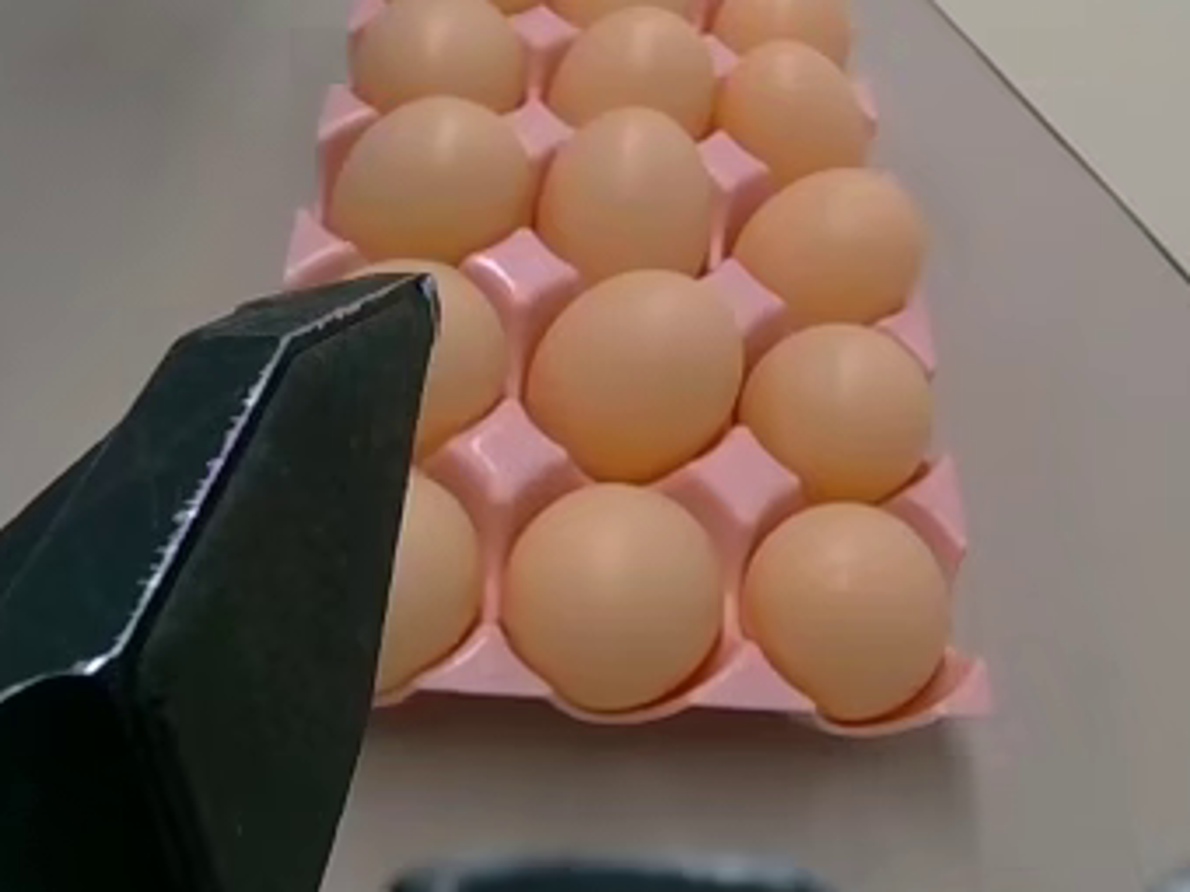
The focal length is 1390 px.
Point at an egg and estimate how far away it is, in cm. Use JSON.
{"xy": [610, 610], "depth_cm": 23.1}
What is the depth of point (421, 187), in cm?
29.1
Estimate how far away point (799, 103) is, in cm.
34.9
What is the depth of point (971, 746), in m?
0.271
